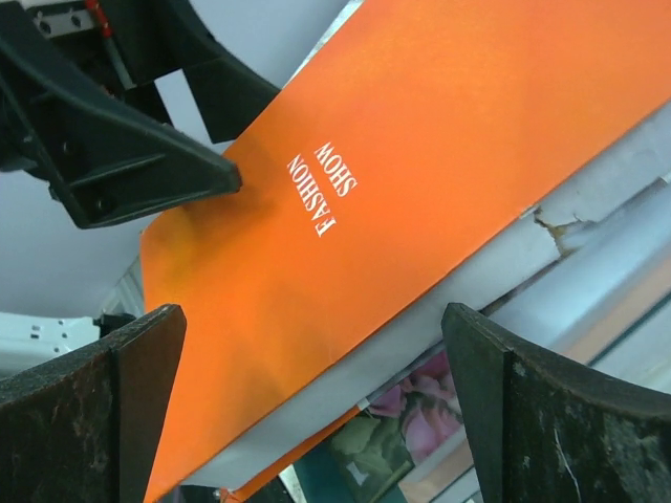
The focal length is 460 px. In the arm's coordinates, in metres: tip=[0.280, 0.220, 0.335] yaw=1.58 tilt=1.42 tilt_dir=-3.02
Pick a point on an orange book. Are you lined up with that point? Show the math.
Orange book: pixel (459, 99)
Spot straight below the gripper: (322, 316)
Offset right in the picture ≈ 0.059 m
Offset up in the picture ≈ 0.065 m
Picture right, in the arm's axes = (cos(yaw), sin(yaw)) = (cos(1.58), sin(1.58)) = (-0.009, 1.000)
Picture up, in the arm's axes = (-sin(yaw), cos(yaw)) = (-1.000, -0.009)
Move = offset right × picture right + offset up × picture up = 0.059 × (-0.009, 1.000) + 0.065 × (-1.000, -0.009) = (-0.066, 0.058) m
Target = tip + move = (0.280, 0.220) + (-0.066, 0.058) = (0.214, 0.278) m
Distance to move = √((-0.066)² + 0.058²) = 0.088 m
Lined up (within 0.02 m)? 0.088 ≥ 0.02, so no
